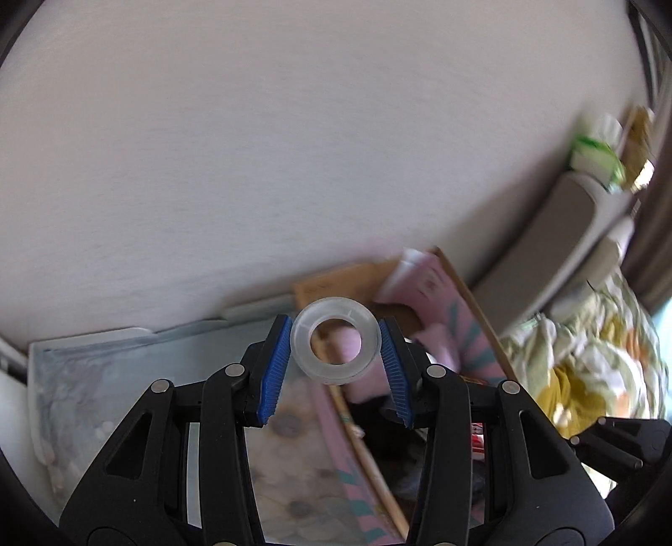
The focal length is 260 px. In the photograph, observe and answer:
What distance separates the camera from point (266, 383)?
7.4 cm

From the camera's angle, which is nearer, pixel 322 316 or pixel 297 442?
pixel 322 316

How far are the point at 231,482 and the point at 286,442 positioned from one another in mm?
246

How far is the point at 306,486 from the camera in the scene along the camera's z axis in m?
0.21

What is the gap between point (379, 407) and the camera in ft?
0.82

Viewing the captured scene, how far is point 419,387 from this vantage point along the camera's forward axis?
72mm

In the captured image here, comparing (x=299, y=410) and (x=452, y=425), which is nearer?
(x=452, y=425)

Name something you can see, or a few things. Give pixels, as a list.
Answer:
- white wall (294, 147)
- clear tape roll (336, 339)
- cardboard box (331, 286)
- green-and-white pack (596, 156)

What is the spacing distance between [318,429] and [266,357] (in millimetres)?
222

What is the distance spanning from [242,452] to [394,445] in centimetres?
24.6

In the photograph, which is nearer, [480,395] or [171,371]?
[480,395]

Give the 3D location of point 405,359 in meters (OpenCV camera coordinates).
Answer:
(0.025, 0.030, 0.084)

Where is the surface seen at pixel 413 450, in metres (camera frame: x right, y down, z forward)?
(0.087, 0.194, 0.225)

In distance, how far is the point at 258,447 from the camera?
8.98 inches

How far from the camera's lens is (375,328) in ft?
0.39

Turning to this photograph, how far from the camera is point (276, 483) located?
0.20m

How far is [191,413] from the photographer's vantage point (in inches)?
2.44
